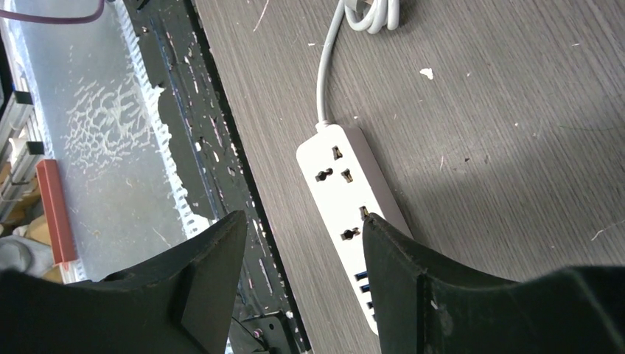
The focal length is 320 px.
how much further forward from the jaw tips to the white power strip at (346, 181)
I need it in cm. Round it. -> Estimated 7 centimetres.
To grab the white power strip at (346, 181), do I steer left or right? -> Right, no doubt.
